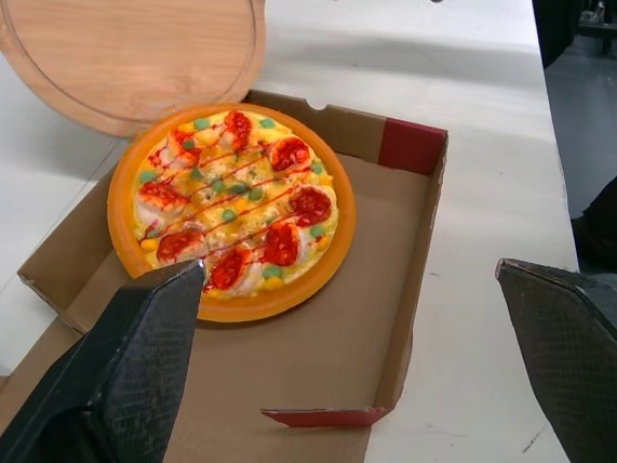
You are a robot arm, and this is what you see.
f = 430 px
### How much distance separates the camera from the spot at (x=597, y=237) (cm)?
From the viewpoint of this photo, the spot at (x=597, y=237) is 100.3 centimetres away.

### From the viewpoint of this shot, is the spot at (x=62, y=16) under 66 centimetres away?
Yes.

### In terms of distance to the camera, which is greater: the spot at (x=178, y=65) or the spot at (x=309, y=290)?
From the camera's viewpoint, the farther of the spot at (x=178, y=65) and the spot at (x=309, y=290) is the spot at (x=178, y=65).

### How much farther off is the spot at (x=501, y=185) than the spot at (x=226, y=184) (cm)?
With the spot at (x=226, y=184) set to zero depth, the spot at (x=501, y=185) sits at 4.8 centimetres.

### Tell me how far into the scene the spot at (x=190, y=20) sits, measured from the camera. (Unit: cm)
Measured from the camera, the spot at (x=190, y=20) is 33.6 centimetres away.

